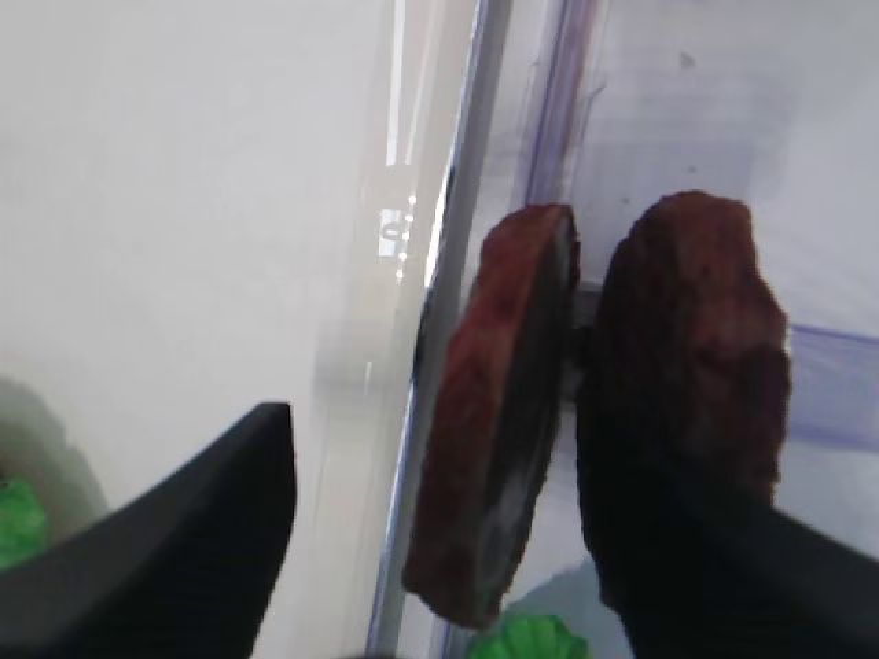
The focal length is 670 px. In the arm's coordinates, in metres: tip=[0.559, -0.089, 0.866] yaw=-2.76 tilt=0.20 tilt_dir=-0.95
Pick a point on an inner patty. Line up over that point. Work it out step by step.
Inner patty: at (489, 411)
Where the gripper would land: (441, 445)
Gap right in the image ≈ 0.008 m
Gap up in the image ≈ 0.010 m
Image right, in the arm's axes = (cos(yaw), sin(yaw)) = (cos(-2.76), sin(-2.76)) = (-0.928, -0.372)
Image up, in the arm's axes = (-sin(yaw), cos(yaw)) = (0.372, -0.928)
Move = gap right × image right + gap up × image up = 0.008 × (-0.928, -0.372) + 0.010 × (0.372, -0.928) = (-0.004, -0.012) m
Goal = tip + move = (0.559, -0.089) + (-0.004, -0.012) = (0.555, -0.101) m
Length of the move = √((-0.004)² + (-0.012)²) = 0.013 m
Already lined up (within 0.02 m)? 0.013 < 0.02, so yes
